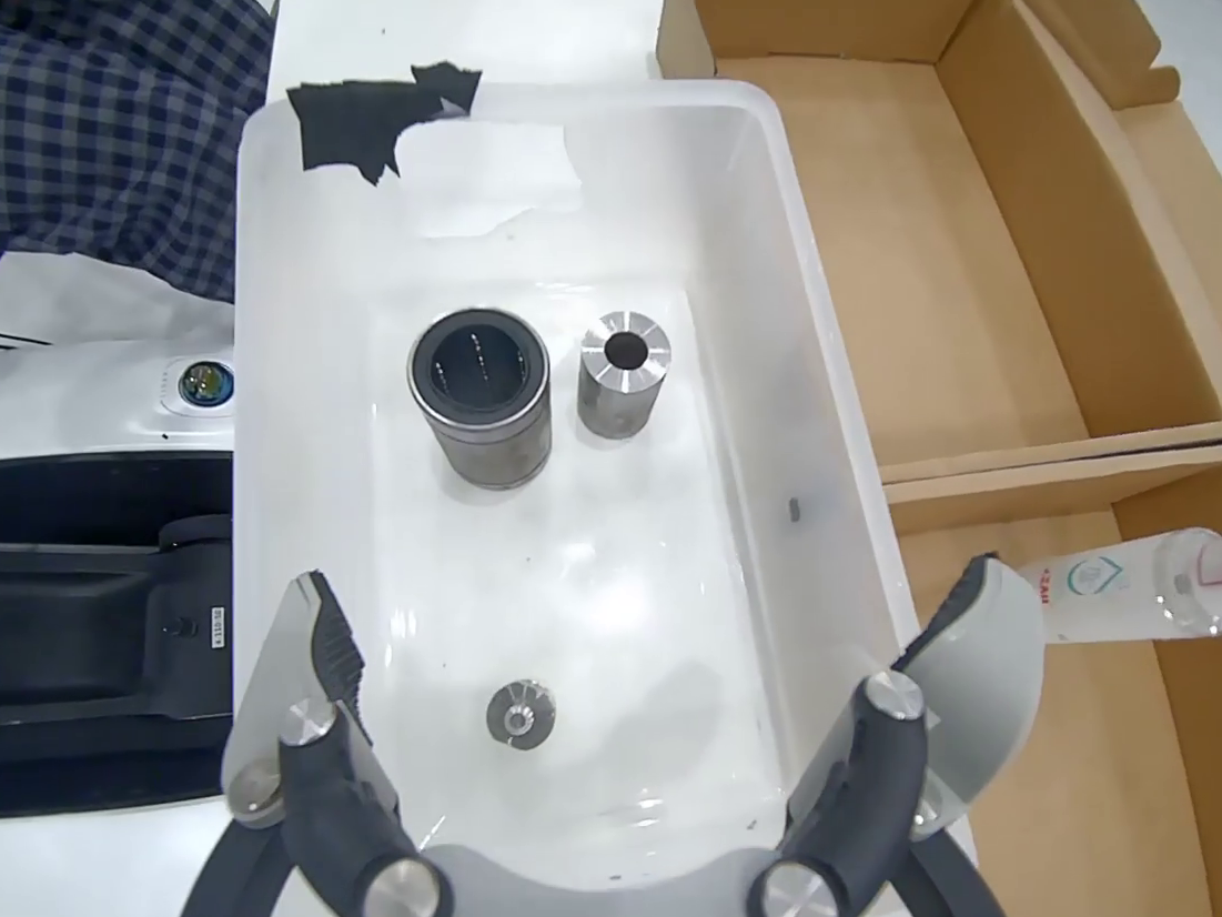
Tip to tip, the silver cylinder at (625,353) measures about 2 inches.
